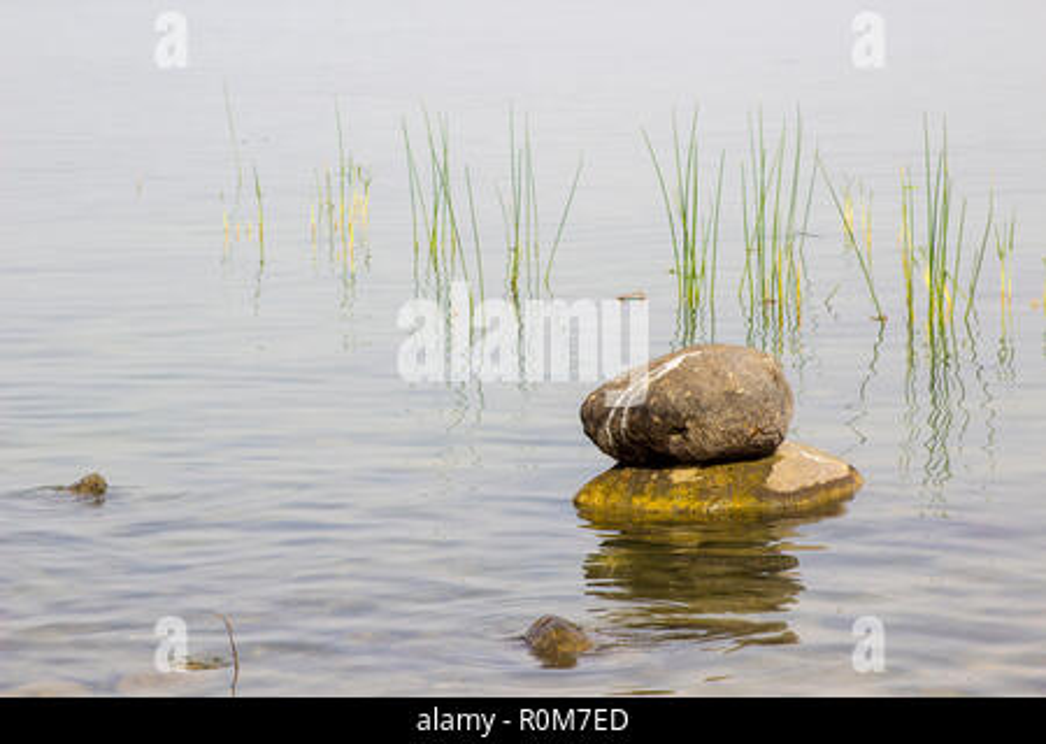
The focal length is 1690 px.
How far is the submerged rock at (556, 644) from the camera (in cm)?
883.6
